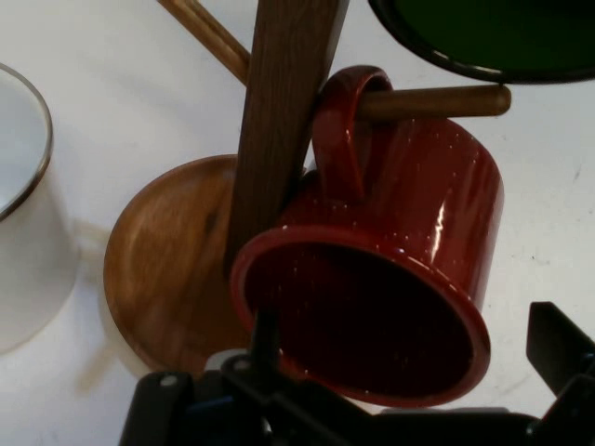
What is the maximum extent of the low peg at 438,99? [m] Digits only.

0.048

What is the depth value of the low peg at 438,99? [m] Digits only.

0.174

